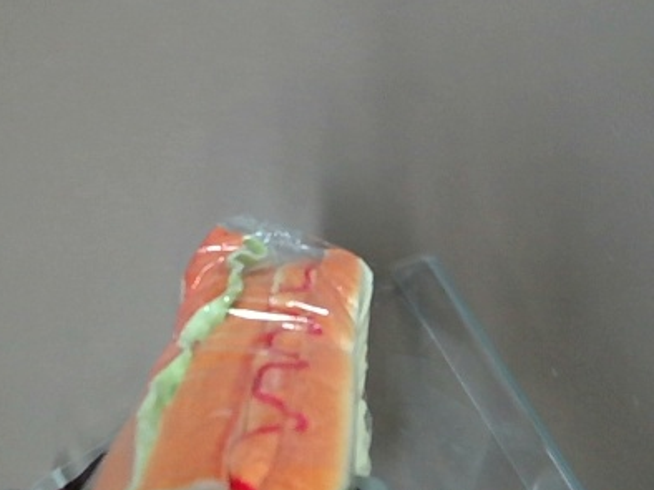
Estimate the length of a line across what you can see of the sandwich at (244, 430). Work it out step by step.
Physical size ≈ 3.8 cm
Endpoints: (146, 387), (353, 479)
Size in the image = √((353 − 146)² + (479 − 387)²) = 227 px
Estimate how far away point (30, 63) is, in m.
0.405
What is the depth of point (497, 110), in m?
0.374
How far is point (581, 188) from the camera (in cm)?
36.6
